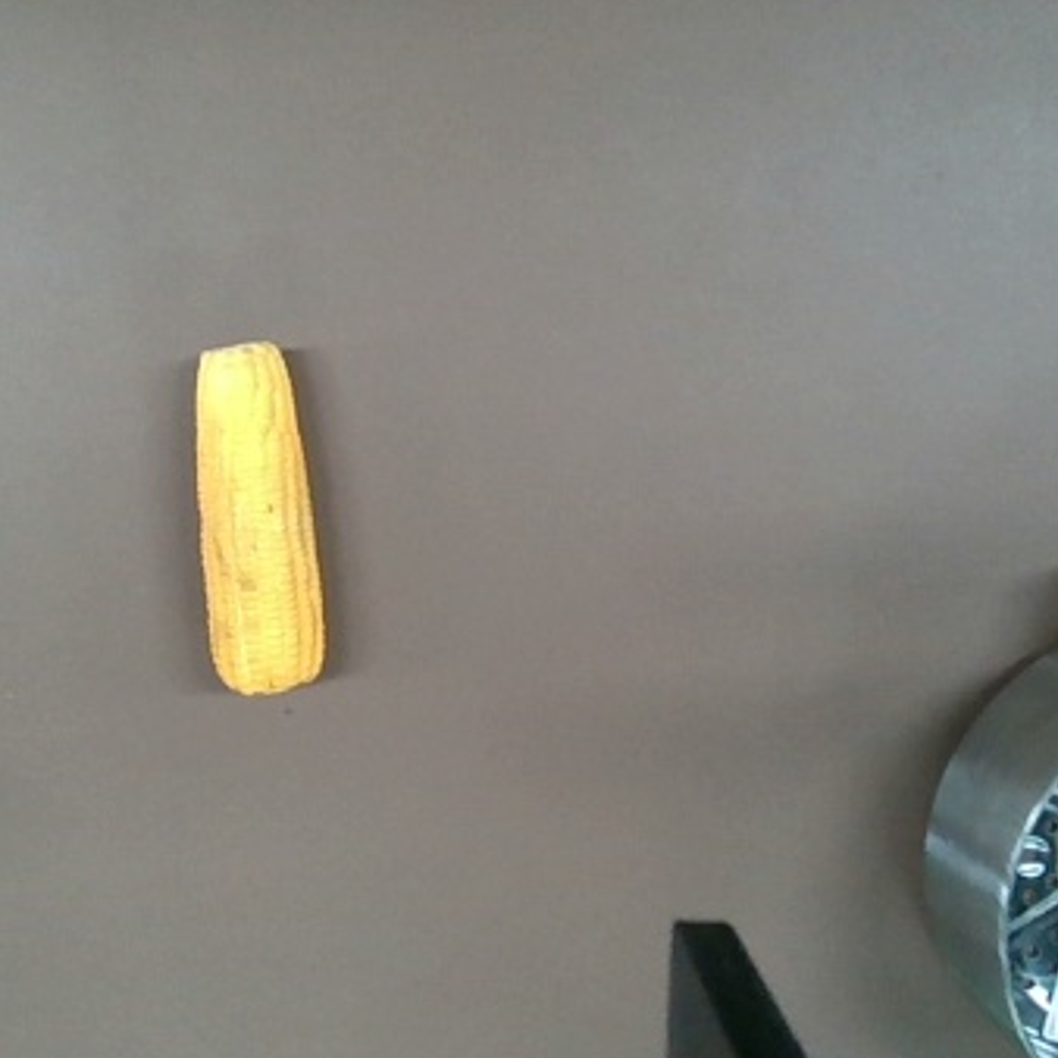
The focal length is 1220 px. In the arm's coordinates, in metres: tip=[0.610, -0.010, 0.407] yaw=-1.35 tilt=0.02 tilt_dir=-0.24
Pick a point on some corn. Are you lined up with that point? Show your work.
Corn: pixel (261, 568)
Spot straight below the gripper: (365, 553)
Error right in the image ≈ -0.044 m
Error up in the image ≈ 0.000 m
Image right, in the arm's axes = (cos(yaw), sin(yaw)) = (cos(-1.35), sin(-1.35)) = (0.219, -0.976)
Image up, in the arm's axes = (-sin(yaw), cos(yaw)) = (0.976, 0.219)
Move = error right * image right + error up * image up = -0.044 * (0.219, -0.976) + 0.000 * (0.976, 0.219) = (-0.010, 0.043) m
Goal = tip + move = (0.610, -0.010) + (-0.010, 0.043) = (0.600, 0.033) m
Length of the move = sqrt((-0.010)^2 + 0.043^2) = 0.044 m
Lined up (within 0.02 m)? 0.044 >= 0.02, so no
